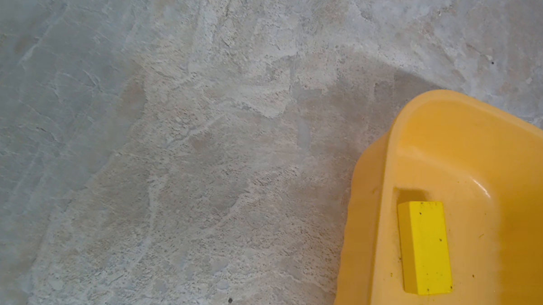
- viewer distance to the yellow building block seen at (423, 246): 0.208 m
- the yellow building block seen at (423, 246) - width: 0.034 m
